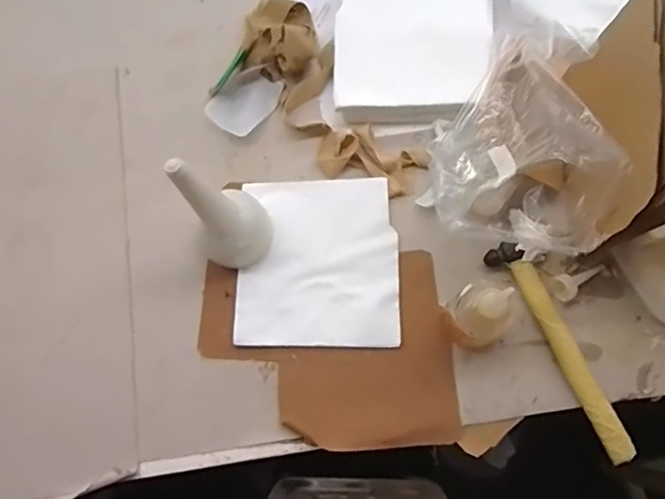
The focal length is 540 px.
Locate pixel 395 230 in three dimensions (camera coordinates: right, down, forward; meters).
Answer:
(0.077, -0.023, 0.659)

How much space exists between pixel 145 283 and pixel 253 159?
20.7cm

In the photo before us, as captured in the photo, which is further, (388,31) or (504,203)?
(388,31)

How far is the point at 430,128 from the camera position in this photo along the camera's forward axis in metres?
0.698

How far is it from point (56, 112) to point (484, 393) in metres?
0.649

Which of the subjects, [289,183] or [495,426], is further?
[289,183]

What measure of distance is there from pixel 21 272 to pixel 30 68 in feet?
0.916

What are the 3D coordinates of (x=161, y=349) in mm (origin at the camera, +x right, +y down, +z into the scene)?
(-203, 120, 648)

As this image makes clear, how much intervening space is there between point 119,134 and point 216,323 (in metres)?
0.285

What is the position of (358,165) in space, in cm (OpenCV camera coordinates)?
(3.3, -10.6, 68.7)

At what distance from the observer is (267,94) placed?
71.6cm

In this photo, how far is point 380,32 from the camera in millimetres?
725

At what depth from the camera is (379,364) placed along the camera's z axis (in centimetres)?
62.2

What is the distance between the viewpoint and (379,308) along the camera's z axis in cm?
63.7

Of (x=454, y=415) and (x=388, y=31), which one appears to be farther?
(x=388, y=31)

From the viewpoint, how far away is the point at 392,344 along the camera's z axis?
0.625m

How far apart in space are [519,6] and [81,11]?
0.586 meters

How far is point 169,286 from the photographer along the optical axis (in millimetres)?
668

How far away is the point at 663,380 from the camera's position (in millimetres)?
601

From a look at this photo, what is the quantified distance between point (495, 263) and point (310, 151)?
10.64 inches

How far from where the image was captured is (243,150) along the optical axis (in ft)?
2.334
